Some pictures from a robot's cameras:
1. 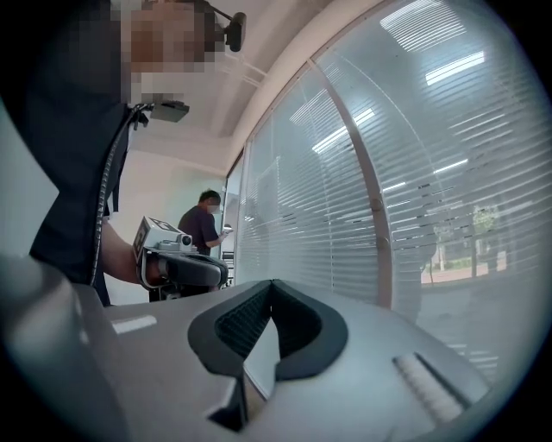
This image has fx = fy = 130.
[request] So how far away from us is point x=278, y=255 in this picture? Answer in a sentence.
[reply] I'd say 65.8 cm.
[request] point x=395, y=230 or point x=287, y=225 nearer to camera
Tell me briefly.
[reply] Closer: point x=395, y=230
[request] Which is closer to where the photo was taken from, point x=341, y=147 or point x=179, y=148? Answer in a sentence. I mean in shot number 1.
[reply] Pretty sure it's point x=341, y=147.
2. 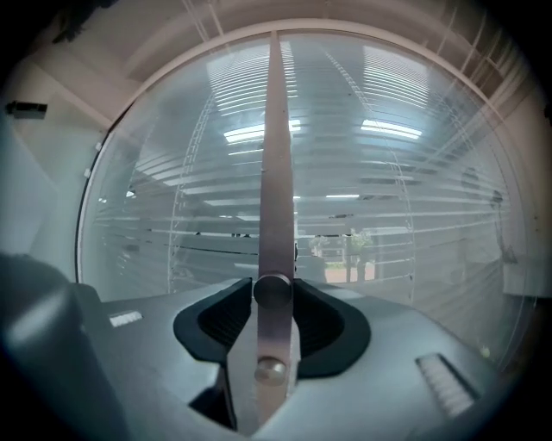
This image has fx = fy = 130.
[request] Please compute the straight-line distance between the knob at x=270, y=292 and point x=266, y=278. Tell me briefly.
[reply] Looks like 1.5 cm.
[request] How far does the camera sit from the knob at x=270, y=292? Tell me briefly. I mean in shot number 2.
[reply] About 9.9 cm.
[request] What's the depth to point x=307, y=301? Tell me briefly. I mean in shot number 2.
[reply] About 8.4 cm.
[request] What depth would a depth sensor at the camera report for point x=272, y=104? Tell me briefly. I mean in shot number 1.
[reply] Roughly 100.6 cm from the viewpoint.
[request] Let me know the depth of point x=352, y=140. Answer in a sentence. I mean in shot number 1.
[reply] It's 35.8 cm away.
